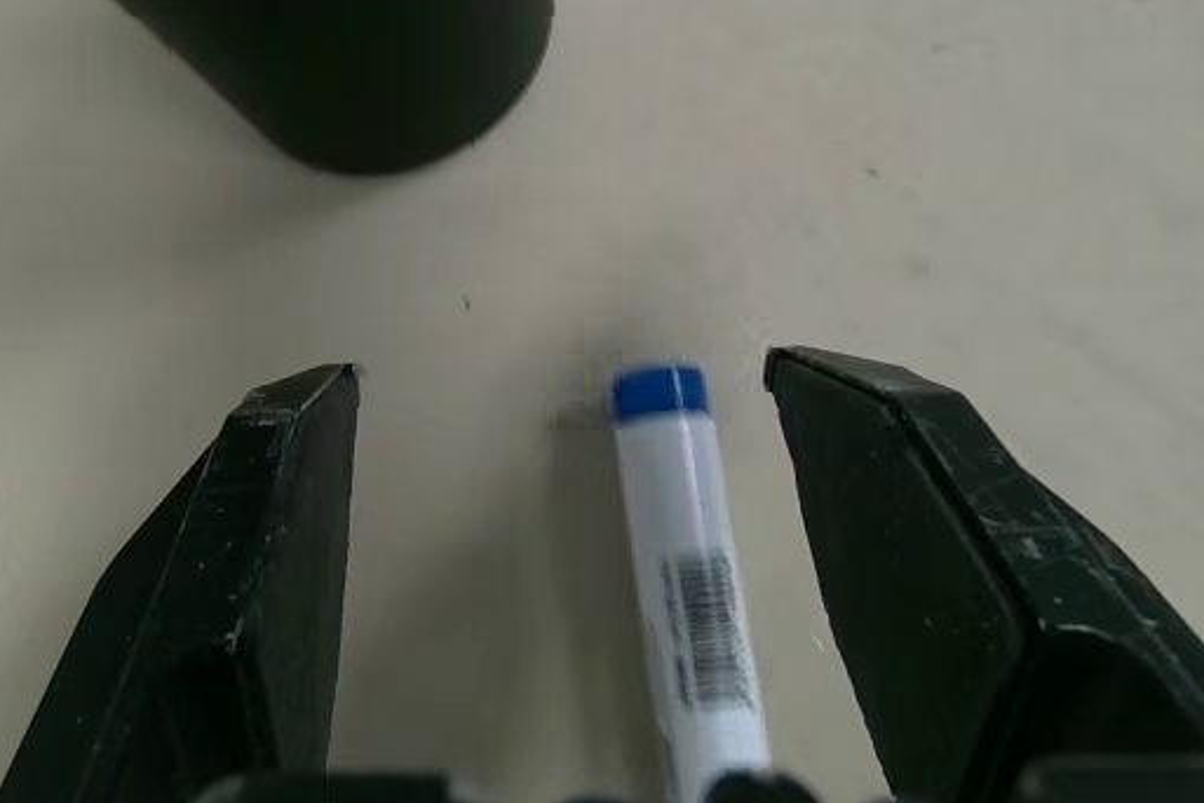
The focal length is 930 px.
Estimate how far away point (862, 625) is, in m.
0.082
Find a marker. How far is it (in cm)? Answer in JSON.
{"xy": [688, 585], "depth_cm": 11.1}
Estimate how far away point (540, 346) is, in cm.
14.1
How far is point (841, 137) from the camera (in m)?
0.146
